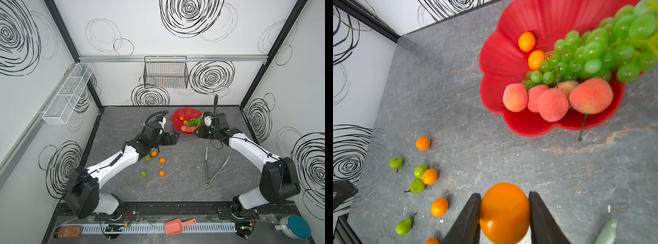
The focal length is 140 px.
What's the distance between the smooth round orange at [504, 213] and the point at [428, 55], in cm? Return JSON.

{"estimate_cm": 52.5}

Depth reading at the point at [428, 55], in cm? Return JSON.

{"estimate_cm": 47.4}

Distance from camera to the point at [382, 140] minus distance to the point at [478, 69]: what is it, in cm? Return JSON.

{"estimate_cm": 18.4}

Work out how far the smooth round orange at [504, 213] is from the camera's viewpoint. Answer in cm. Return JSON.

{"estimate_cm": 7.6}

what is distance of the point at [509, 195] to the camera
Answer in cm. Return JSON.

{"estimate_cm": 8.2}

